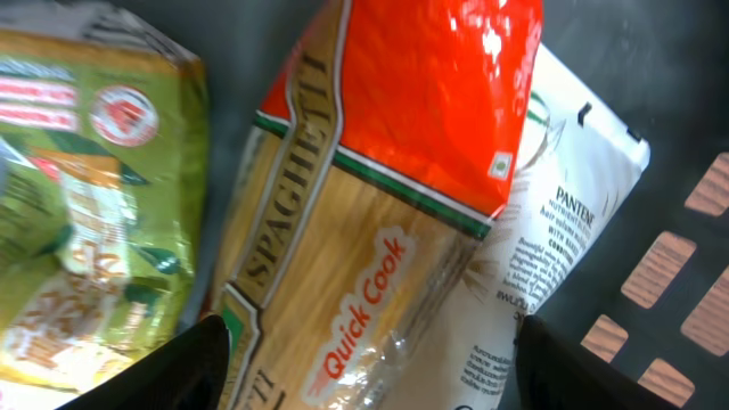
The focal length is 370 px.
EE-frame delta to the long packet at pixel (370, 198):
0.2 cm right / 3.4 cm up / 1.0 cm forward
gripper advance to level with the green packet at pixel (105, 97):
2.3 cm
L/R of the green packet at pixel (105, 97) w.r.t. gripper:
Left
